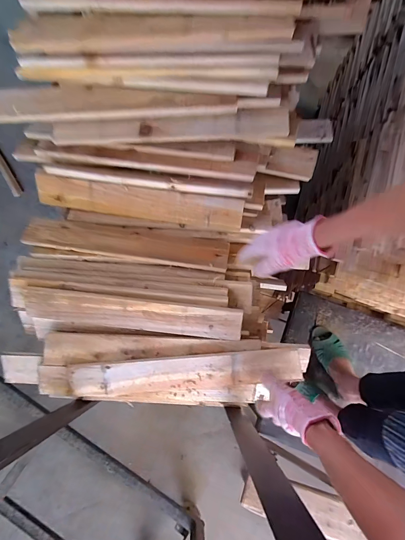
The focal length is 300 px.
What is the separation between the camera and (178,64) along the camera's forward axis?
0.550 meters

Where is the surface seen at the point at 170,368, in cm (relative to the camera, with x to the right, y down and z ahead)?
(-6.9, 21.3, 64.2)

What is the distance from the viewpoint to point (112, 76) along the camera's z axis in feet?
1.879

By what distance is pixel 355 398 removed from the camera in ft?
2.894

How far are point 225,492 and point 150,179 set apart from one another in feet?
5.147

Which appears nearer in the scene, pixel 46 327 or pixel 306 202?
pixel 46 327

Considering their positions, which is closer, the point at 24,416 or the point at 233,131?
the point at 233,131

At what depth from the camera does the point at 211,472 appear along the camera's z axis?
1505 millimetres

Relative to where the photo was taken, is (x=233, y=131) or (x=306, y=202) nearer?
(x=233, y=131)

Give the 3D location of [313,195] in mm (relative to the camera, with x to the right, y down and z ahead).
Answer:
(549, -366, 1468)

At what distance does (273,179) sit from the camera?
2.383 feet

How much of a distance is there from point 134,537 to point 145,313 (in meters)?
1.455

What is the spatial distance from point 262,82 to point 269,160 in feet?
0.593

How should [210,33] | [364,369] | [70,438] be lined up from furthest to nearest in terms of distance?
[70,438], [364,369], [210,33]

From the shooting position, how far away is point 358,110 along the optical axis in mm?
1222

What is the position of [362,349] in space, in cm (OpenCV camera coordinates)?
(53.8, 26.7, 99.9)

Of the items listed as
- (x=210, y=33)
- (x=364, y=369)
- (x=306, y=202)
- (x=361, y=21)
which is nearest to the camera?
(x=210, y=33)

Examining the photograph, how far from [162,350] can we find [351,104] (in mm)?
1311

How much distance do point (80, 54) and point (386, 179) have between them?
29.80 inches

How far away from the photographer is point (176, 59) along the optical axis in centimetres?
54.8

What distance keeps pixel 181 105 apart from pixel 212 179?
0.555 ft

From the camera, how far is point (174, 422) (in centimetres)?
153.8

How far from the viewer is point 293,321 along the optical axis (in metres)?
1.009
